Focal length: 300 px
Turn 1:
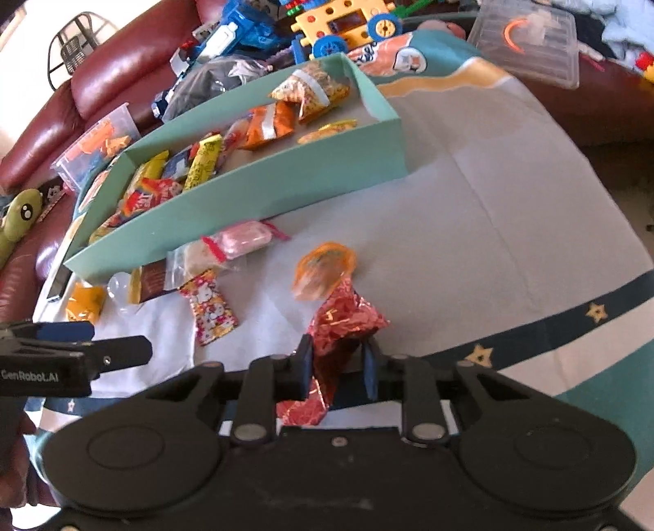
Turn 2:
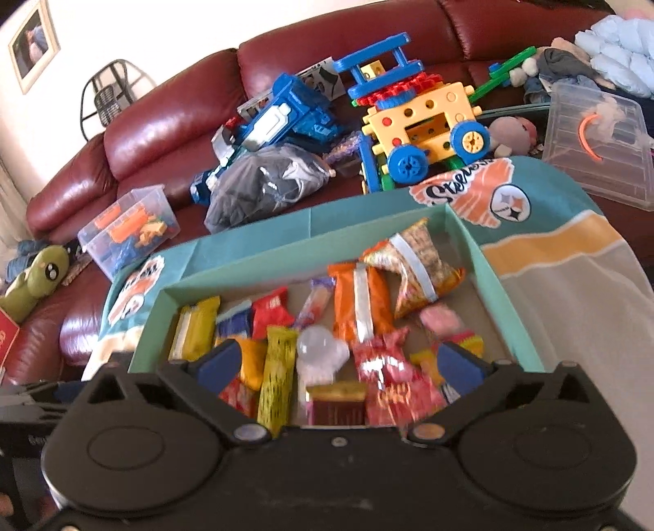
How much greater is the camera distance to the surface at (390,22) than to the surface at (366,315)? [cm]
About 41 cm.
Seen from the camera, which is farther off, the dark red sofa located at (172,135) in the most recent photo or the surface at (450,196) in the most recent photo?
The dark red sofa located at (172,135) in the most recent photo.
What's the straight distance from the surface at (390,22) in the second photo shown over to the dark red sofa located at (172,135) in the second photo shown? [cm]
About 82 cm.
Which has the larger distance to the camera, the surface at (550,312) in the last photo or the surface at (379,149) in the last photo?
The surface at (379,149) in the last photo.
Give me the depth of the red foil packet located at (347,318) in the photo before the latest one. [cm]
About 14 cm.
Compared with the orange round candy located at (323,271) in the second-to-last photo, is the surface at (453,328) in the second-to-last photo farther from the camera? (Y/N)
N.
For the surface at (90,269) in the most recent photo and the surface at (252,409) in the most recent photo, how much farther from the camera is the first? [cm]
About 63 cm.
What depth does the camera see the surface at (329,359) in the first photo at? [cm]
About 13 cm.
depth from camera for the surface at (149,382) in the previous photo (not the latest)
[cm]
About 19 cm.
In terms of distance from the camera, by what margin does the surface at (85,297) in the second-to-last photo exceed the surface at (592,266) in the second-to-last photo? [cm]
About 9 cm.
